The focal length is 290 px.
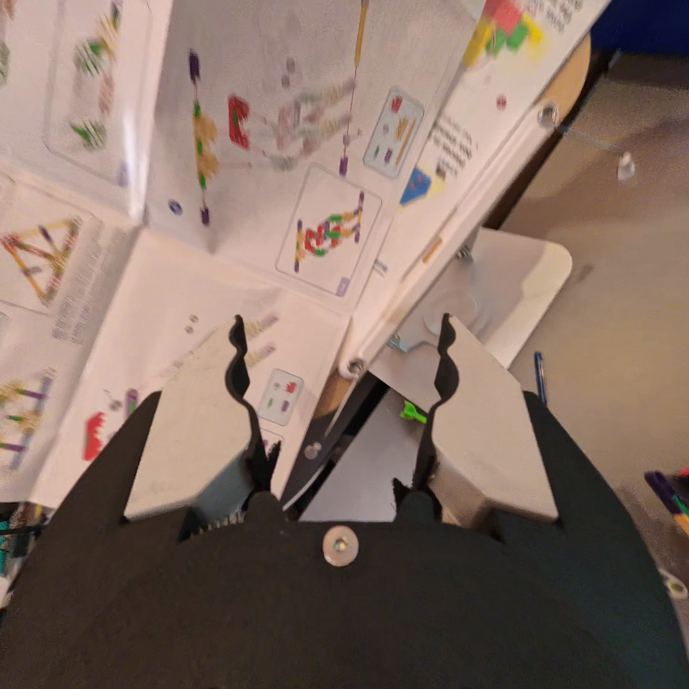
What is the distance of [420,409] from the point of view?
34.5 cm

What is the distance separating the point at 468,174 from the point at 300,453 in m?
0.229

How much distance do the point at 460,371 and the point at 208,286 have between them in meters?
0.177

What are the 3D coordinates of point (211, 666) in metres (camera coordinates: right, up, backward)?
(-0.017, -0.042, -0.038)

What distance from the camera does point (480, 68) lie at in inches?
7.16

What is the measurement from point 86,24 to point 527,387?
0.428m

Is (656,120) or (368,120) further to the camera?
(656,120)

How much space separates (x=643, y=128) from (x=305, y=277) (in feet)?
1.282

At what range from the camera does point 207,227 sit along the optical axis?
0.192 meters

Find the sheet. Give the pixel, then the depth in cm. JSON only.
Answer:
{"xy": [229, 154], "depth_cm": 18.3}

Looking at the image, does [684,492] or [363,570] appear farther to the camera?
[684,492]

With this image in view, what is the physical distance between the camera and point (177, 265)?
196mm

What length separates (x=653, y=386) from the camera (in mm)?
244

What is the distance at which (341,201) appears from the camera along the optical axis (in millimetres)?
194

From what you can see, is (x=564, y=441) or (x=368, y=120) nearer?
(x=564, y=441)

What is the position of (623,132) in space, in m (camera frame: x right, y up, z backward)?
(0.295, 0.225, -0.310)

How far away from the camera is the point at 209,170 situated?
7.25 inches

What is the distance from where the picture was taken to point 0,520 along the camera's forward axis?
2.287 metres
